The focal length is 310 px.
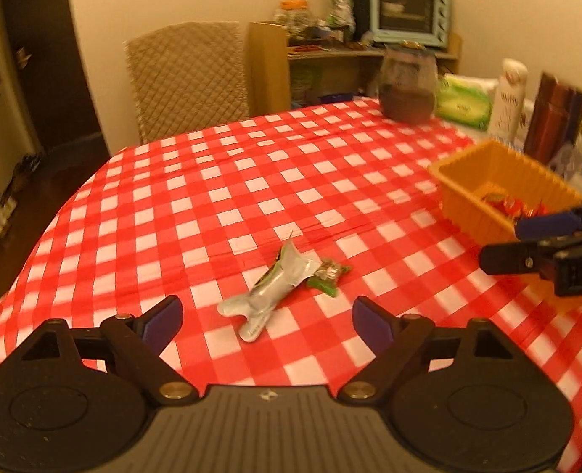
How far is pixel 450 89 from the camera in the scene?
0.599 meters

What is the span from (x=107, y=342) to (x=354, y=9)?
4.741 ft

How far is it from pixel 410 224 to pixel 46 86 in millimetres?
3109

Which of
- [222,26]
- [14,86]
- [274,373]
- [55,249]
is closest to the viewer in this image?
[274,373]

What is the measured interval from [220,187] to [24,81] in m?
2.993

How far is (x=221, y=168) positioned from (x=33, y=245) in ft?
5.691

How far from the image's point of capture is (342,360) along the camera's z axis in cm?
24.8

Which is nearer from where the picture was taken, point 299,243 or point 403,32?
point 299,243

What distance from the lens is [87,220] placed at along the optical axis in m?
0.386

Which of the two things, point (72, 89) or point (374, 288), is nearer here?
point (374, 288)

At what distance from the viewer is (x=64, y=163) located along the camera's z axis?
2.118 m

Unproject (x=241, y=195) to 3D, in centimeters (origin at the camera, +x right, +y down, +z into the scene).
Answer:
(-6.7, -5.5, 41.8)

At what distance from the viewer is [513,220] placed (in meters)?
0.339

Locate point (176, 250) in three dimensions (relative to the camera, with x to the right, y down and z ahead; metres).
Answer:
(-0.131, 0.017, 0.343)

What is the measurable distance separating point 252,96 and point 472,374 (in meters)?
1.439

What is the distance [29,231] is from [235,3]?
1810 mm

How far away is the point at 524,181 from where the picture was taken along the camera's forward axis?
15.23 inches

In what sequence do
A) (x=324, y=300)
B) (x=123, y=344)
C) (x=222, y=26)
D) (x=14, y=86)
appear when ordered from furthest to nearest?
(x=14, y=86), (x=222, y=26), (x=324, y=300), (x=123, y=344)

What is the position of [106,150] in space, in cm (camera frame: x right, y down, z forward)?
(-152.8, -71.2, 221.9)

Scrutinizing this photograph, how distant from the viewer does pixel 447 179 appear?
328mm

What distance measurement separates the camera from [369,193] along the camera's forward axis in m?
0.416

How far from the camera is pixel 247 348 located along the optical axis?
258mm

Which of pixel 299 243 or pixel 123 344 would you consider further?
pixel 299 243
